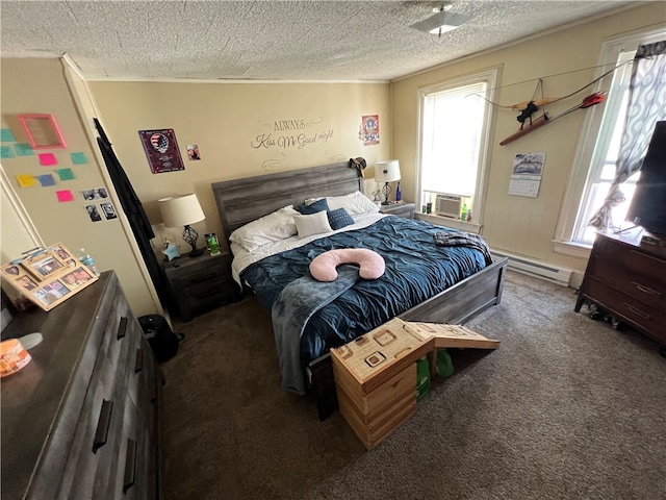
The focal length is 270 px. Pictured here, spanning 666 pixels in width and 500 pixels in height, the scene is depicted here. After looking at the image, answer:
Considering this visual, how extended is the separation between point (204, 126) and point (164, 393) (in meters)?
2.45

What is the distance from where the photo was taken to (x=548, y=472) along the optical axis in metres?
1.31

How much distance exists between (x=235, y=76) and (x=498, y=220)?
324cm

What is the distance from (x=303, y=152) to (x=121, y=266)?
2.25m

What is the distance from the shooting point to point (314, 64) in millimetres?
2535

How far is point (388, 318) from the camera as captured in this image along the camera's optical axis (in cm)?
175

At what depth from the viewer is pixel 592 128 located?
2.25 m

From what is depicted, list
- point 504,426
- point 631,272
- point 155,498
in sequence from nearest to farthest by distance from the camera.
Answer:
point 155,498 < point 504,426 < point 631,272

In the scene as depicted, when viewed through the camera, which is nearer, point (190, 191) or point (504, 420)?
point (504, 420)

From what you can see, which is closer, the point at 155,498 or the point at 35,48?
the point at 155,498

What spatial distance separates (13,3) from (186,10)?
26.1 inches

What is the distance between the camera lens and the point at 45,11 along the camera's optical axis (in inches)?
47.4

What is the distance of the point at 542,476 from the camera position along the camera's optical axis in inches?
51.0

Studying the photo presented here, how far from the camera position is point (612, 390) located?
165 centimetres

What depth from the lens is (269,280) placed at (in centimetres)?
212

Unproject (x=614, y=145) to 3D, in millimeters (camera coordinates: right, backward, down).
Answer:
(2319, -2221, -862)

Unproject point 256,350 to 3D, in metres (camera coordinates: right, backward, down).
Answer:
(-0.63, -2.23, 0.83)

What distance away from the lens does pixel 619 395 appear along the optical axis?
162cm

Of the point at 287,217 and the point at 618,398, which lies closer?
the point at 618,398

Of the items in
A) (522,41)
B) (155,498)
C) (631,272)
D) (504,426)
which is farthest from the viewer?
(522,41)

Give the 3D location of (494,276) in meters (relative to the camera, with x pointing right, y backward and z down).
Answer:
(1.38, -2.30, 0.23)

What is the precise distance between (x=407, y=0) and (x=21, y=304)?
2.46 meters

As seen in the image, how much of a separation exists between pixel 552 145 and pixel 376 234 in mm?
1812
